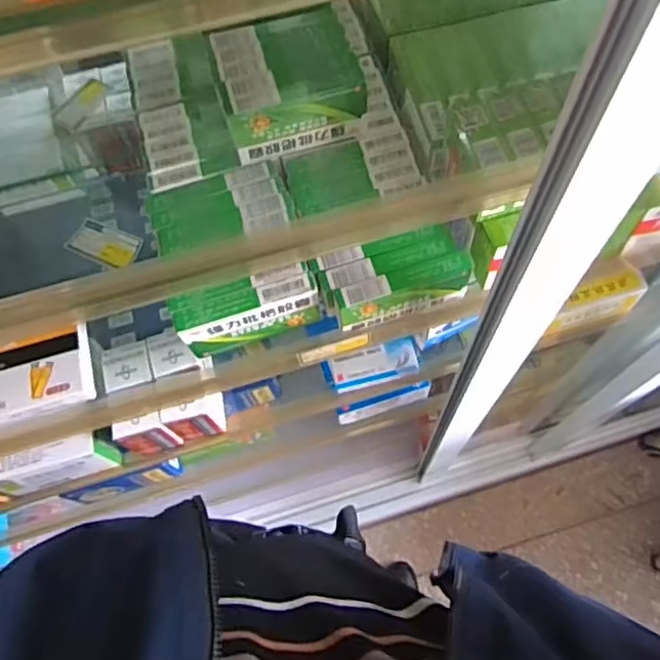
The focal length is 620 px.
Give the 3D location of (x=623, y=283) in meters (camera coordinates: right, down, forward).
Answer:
(0.357, -0.057, 0.729)

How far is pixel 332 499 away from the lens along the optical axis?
1422 mm

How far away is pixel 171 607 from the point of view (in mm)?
239

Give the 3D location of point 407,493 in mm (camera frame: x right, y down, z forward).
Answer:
(178, 368, 1421)

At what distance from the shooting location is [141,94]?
2.040 feet

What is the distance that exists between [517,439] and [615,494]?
1.002 feet

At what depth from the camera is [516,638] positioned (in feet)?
0.82

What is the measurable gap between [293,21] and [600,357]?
2.567 feet

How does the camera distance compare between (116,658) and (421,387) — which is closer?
(116,658)

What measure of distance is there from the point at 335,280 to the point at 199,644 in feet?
1.14

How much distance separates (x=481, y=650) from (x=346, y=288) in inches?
12.91

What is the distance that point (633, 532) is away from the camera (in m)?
1.41

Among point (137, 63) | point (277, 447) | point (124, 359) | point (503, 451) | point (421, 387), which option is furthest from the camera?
point (503, 451)

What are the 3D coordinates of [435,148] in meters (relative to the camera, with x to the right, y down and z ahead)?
(0.099, -0.172, 0.566)

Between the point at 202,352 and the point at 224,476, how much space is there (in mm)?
546

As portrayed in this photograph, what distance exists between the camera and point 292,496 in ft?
4.66

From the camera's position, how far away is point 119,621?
9.30 inches

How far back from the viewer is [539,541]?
4.611 ft

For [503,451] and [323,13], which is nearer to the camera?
[323,13]

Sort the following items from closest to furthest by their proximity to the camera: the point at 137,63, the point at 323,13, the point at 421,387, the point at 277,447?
the point at 323,13 → the point at 137,63 → the point at 421,387 → the point at 277,447

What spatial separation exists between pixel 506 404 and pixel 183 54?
884 millimetres

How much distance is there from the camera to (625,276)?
2.374 feet

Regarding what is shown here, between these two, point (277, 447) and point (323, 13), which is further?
point (277, 447)
